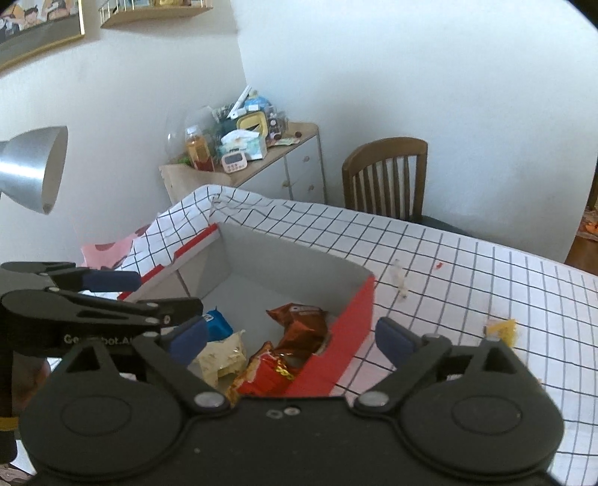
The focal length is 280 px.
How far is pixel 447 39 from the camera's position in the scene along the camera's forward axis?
0.66m

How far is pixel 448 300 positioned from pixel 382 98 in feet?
2.95

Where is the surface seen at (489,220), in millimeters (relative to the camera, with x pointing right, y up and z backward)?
(859, 153, -997)

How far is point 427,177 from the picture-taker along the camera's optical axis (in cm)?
105.5

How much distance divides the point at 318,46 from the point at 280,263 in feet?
3.33

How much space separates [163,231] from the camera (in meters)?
0.63

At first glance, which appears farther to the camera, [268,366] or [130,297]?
[130,297]

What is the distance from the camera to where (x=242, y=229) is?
425 mm

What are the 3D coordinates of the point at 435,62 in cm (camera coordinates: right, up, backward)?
(51.8, 70.6, -74.2)

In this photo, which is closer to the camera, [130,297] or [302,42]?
[130,297]

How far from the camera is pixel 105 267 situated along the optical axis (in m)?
0.57

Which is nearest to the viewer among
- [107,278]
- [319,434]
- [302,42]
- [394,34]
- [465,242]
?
[319,434]

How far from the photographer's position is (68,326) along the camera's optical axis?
3.35 inches

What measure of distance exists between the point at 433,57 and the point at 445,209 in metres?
0.66

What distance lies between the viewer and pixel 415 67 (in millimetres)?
794

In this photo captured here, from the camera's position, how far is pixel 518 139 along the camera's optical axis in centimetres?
73.3

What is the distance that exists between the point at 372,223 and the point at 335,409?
1.789 ft

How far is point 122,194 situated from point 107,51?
0.52 meters

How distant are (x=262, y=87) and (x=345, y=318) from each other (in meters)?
1.24

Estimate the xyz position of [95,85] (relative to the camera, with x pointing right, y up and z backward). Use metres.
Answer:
(-0.633, 0.541, -0.589)

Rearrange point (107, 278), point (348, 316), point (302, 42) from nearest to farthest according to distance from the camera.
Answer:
point (107, 278) < point (348, 316) < point (302, 42)

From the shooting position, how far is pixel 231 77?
1.07 metres

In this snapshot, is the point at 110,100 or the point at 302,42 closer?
the point at 110,100
